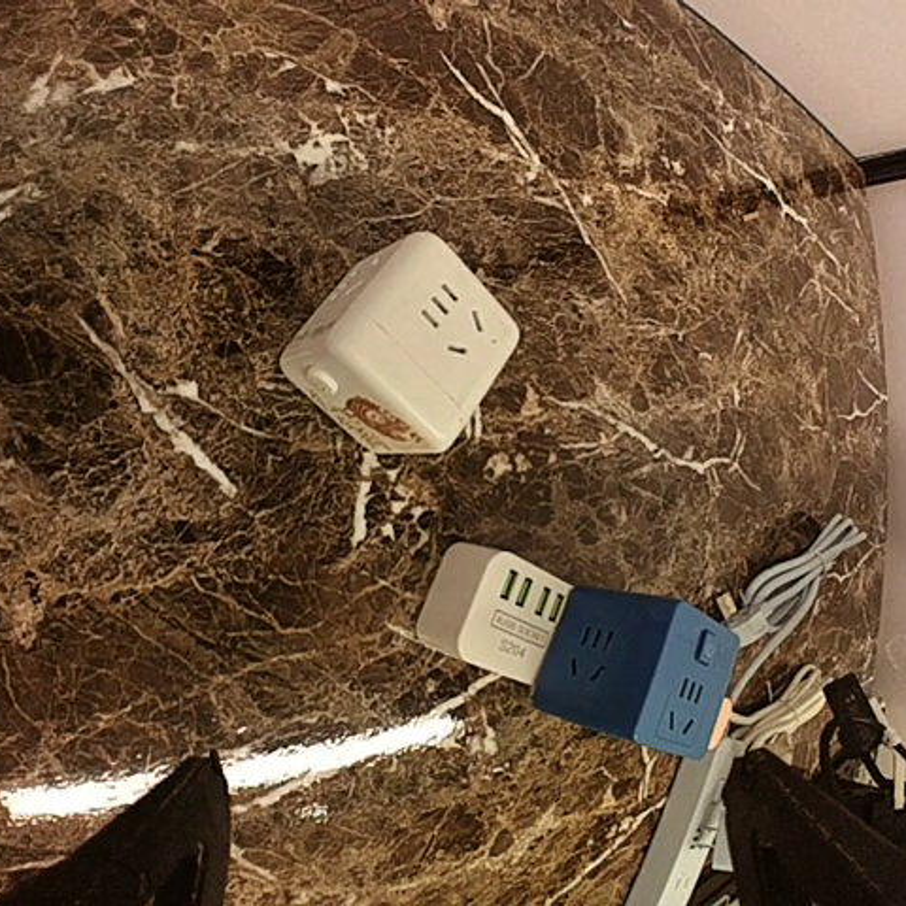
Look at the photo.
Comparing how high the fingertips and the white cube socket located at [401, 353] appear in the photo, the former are lower.
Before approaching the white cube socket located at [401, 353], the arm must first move 25 millimeters left and 34 millimeters up.
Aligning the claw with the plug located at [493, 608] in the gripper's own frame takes 6 millimeters right and 75 millimeters down.
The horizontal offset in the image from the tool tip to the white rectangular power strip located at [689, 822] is 142 millimeters right.
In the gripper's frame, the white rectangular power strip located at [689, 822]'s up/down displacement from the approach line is 285 millimeters down.
